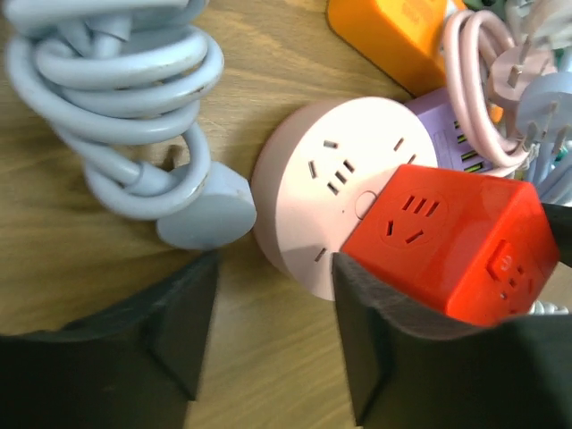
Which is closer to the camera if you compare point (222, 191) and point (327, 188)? point (222, 191)
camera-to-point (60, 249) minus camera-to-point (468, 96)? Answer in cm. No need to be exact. -5
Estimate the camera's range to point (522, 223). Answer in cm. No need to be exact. 13
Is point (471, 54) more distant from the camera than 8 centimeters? Yes.
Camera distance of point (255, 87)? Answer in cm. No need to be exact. 16
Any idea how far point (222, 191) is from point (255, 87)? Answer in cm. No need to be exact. 7
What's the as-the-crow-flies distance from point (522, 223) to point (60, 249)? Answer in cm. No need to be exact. 17
